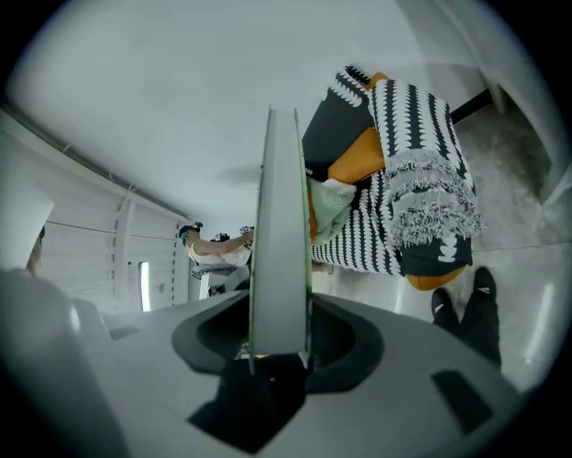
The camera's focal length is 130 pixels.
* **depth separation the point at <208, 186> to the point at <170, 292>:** 1.41 m
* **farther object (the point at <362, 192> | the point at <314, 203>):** The point at <314, 203>
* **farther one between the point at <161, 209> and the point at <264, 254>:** The point at <161, 209>
